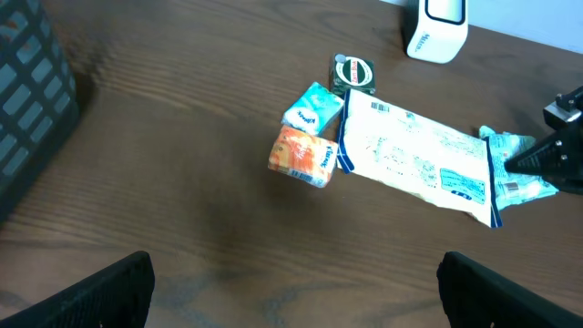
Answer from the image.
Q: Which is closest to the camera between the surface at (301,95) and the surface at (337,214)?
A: the surface at (337,214)
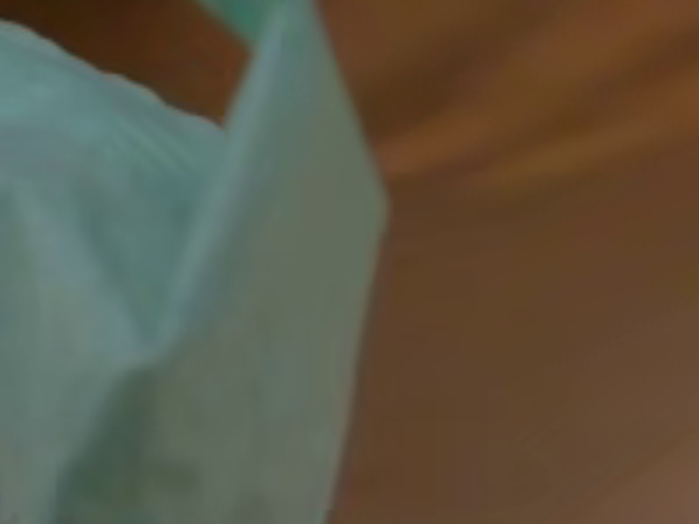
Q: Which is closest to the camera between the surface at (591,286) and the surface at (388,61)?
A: the surface at (388,61)
